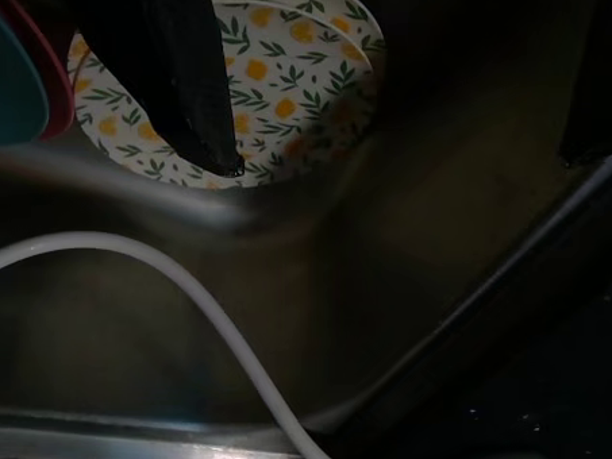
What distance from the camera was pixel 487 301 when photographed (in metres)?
0.234

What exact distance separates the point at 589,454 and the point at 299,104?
261 mm

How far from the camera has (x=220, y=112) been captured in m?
0.100

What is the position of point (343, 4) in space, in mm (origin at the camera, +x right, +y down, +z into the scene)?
(20, -116, 279)

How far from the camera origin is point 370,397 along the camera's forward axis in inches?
11.81

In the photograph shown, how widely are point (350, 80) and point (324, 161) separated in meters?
0.065

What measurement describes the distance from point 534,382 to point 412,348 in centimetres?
6.0

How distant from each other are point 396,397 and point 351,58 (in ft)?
0.616

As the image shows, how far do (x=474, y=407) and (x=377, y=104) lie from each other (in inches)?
7.33

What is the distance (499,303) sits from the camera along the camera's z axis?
0.230 m

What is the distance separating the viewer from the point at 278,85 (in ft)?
1.044

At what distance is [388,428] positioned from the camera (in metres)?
0.296

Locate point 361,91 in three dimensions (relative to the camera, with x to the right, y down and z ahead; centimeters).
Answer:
(3.4, -8.3, 32.6)

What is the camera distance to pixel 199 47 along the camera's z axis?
3.31 inches

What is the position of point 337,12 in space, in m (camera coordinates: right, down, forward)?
(0.016, -0.113, 0.283)

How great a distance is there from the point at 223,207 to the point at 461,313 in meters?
0.193

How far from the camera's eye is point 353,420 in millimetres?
311

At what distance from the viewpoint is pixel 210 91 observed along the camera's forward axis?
0.093 metres
